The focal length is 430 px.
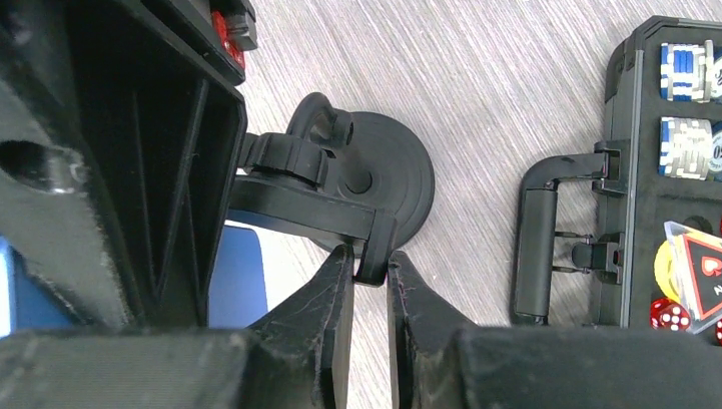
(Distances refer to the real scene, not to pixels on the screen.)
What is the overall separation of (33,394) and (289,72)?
0.35m

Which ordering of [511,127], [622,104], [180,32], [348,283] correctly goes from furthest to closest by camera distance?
1. [511,127]
2. [622,104]
3. [348,283]
4. [180,32]

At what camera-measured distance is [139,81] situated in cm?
8.8

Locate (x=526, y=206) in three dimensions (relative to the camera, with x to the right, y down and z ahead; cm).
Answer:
(11.9, 0.1, 30.8)

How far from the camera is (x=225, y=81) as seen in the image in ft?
0.35

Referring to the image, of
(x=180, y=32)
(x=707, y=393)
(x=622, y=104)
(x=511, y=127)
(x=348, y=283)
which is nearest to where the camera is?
(x=707, y=393)

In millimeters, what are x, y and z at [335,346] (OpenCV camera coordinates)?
(-5, 28, 85)

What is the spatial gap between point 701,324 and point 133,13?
12.80 inches

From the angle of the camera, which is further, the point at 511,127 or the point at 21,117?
the point at 511,127

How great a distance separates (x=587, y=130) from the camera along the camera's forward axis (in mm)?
329

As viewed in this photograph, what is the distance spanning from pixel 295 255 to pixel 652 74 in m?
0.28

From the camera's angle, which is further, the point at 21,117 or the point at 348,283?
the point at 348,283

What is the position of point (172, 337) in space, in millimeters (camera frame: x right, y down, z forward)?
(-15, 11, 35)

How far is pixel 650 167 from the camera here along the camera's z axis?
27.1 cm

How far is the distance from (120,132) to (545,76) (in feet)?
1.08

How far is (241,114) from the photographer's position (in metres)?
0.12

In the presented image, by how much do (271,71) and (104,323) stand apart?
1.006 feet

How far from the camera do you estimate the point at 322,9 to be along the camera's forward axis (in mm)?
360

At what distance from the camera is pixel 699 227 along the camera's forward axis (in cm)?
28.1

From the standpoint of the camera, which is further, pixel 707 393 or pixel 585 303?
pixel 585 303

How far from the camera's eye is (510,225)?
1.067 feet

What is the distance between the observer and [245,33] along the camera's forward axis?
105 millimetres

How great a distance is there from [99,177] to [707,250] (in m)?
0.32
